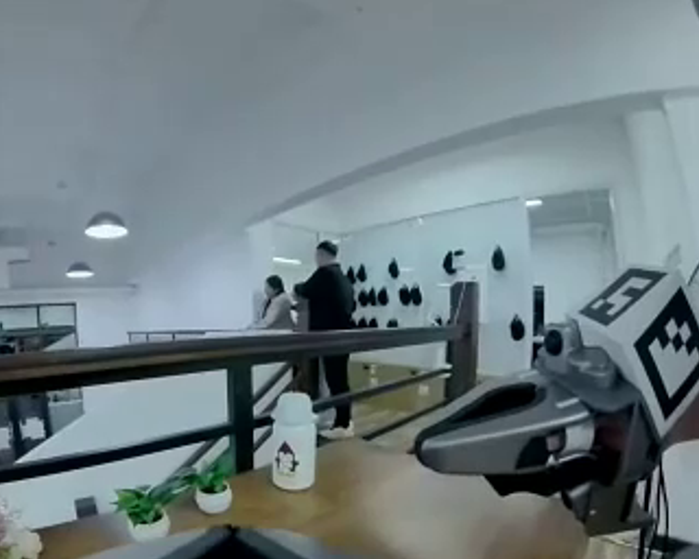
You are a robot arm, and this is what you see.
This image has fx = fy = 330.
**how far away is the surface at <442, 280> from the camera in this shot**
Approximately 4.19 m

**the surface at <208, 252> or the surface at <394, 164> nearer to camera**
The surface at <394, 164>

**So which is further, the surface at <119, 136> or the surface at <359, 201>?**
The surface at <359, 201>

